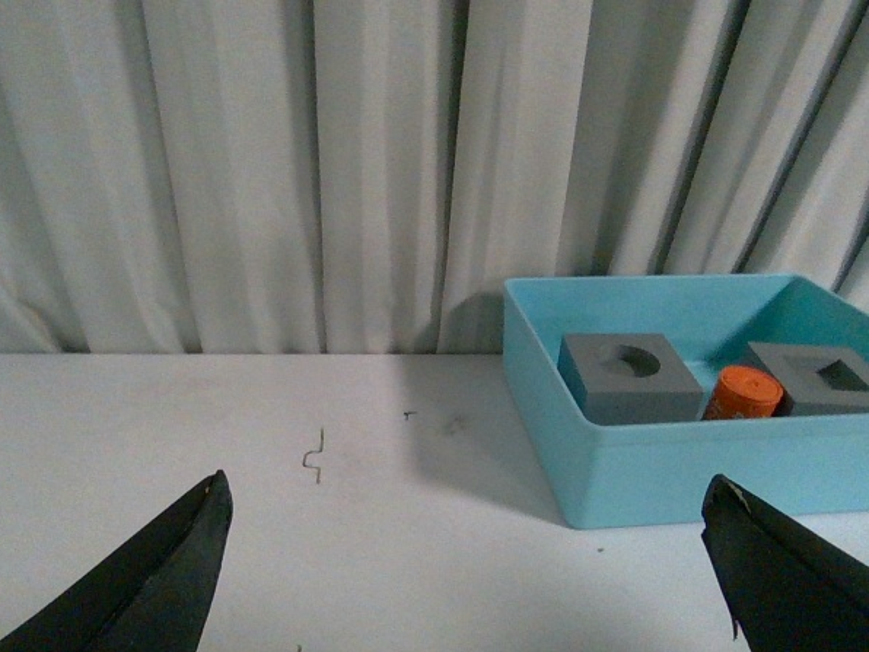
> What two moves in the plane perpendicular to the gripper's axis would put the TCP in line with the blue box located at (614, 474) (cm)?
13.7 right and 19.9 down
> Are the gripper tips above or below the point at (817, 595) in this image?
above
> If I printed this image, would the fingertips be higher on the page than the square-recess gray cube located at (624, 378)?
no
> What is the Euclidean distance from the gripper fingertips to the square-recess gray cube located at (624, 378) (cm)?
36.6
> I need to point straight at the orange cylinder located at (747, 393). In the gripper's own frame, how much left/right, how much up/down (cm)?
25.4 right and 17.3 down
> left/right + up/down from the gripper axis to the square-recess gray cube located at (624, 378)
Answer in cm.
15.7 right and 16.0 down
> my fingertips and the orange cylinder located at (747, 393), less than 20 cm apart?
no
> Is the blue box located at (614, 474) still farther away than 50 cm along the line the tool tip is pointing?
no
